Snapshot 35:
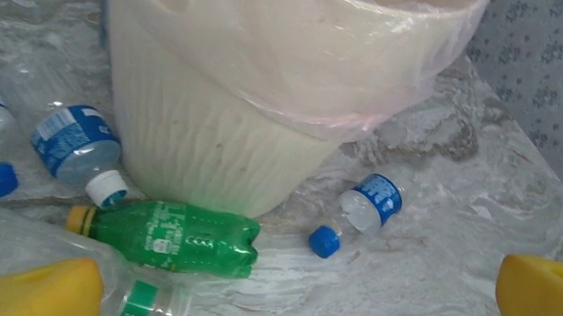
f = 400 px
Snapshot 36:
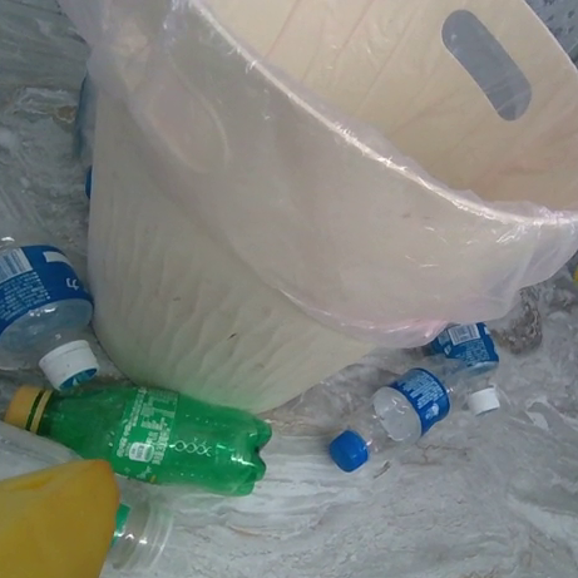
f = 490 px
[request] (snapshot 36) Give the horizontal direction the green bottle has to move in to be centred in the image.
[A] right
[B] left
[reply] [A] right
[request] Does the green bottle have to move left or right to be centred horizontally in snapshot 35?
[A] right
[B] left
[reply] [A] right
